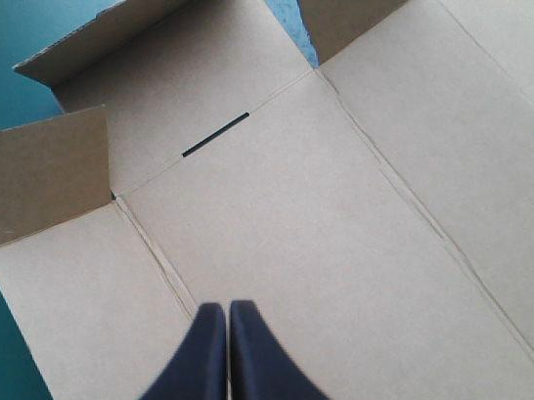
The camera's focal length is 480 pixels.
Operator: Quick one: is the box at (324,236) leftward of the tool tip?
Robot: No.
Operator: What's the along-axis gap between the gripper tips and the box at (324,236) in centimeters? Roughly is fine. Leave out the unit.
Robot: 21
